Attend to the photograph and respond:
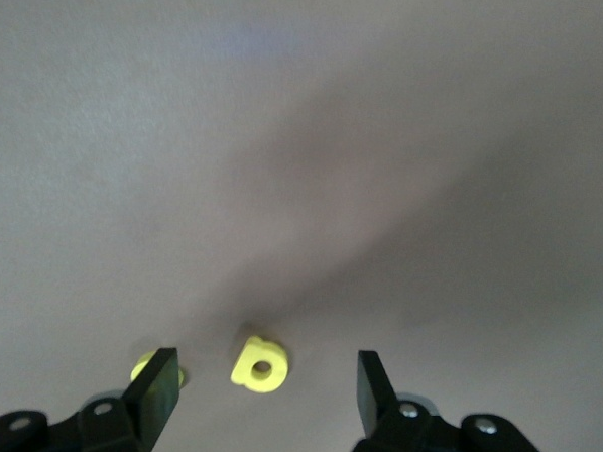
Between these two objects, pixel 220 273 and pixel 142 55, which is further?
pixel 220 273

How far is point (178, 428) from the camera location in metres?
0.207

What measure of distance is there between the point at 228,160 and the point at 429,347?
0.445 ft

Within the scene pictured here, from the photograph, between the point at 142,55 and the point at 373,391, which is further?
the point at 142,55

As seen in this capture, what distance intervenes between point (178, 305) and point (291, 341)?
0.192 ft

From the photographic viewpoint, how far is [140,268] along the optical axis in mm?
183

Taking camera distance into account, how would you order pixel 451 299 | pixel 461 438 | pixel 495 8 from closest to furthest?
pixel 461 438, pixel 495 8, pixel 451 299

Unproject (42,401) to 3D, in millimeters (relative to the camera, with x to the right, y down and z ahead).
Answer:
(-135, 91, 200)

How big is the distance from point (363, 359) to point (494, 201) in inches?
3.83

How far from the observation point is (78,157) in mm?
168

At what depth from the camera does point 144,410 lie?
0.393 feet

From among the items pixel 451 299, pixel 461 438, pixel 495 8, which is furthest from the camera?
pixel 451 299

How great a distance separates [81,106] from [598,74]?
0.221m

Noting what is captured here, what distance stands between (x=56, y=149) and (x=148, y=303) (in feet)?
0.264

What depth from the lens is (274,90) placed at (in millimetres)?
164

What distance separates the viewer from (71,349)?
7.59 inches

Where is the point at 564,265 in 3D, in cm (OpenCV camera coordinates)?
(12.7, 1.9, 18.9)

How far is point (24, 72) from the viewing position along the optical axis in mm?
159

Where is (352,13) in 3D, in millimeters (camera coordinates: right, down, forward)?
(21, -86, 157)

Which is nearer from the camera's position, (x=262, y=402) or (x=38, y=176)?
(x=38, y=176)

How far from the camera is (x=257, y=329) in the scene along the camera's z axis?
0.193m

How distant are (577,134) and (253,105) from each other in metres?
0.143

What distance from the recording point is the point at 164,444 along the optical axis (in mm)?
210
